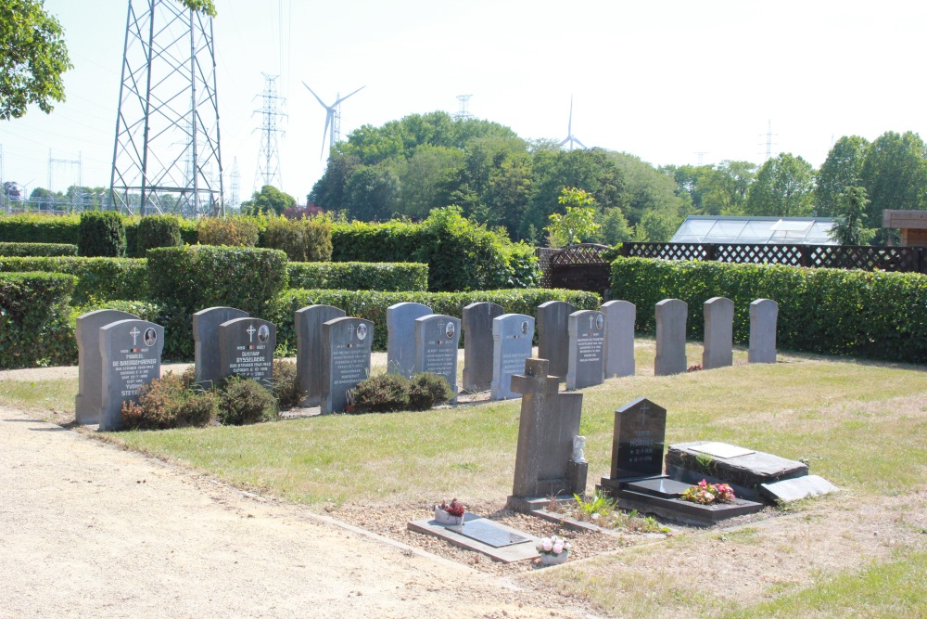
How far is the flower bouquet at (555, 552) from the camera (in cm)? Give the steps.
Endpoints: (536, 548), (570, 548)
True size ≈ 23.5 cm
Size in pixels = 570 - 536 = 34 px
Focal length ≈ 860 px
Distance = focal length * true size / size in pixels = 860 * 23.5 / 34 = 594.4 cm
